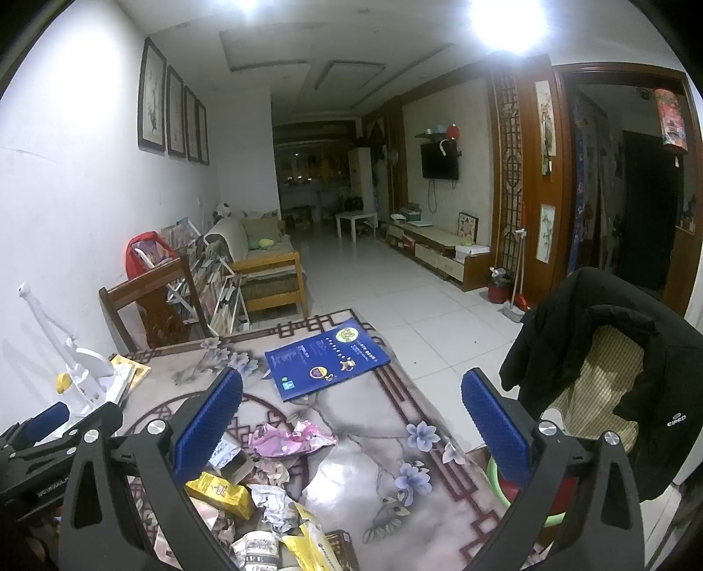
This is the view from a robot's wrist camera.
[INFO] the spot at (468, 82) range from camera: 202 centimetres
[INFO] the spot at (397, 66) range from camera: 225 centimetres
[INFO] the spot at (500, 297) range from camera: 223 centimetres
[INFO] the spot at (333, 232) range from camera: 515 centimetres
[INFO] the spot at (197, 243) range from camera: 155 centimetres
[INFO] the spot at (421, 130) range from camera: 312 centimetres
